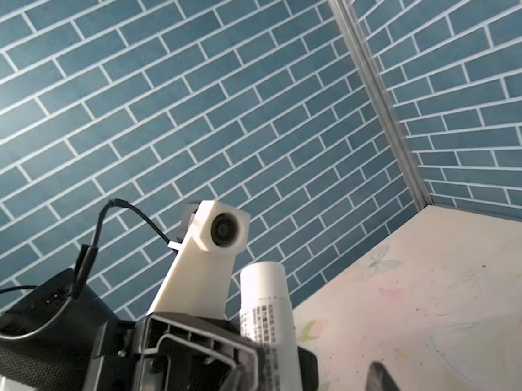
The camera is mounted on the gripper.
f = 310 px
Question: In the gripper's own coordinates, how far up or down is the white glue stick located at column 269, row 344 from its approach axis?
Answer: 21 millimetres down

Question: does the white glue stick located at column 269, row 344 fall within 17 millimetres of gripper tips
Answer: no

